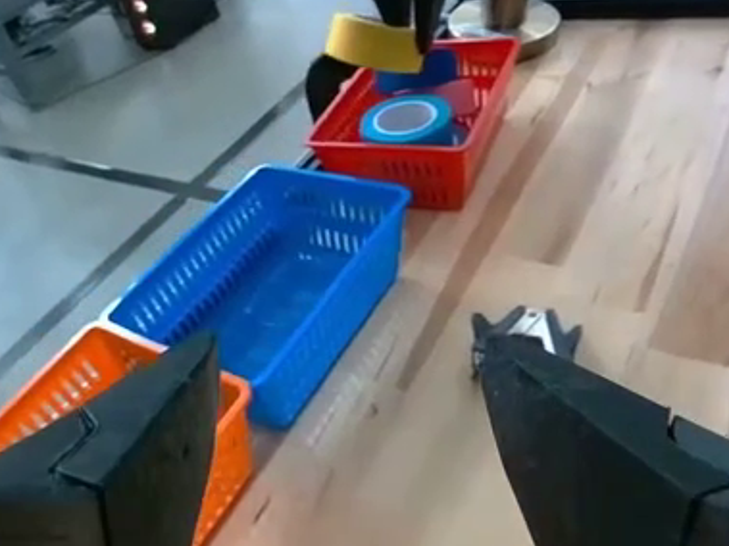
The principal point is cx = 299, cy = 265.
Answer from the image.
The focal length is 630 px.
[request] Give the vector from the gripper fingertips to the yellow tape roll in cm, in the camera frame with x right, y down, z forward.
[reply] (3.1, -14.9, 25.6)
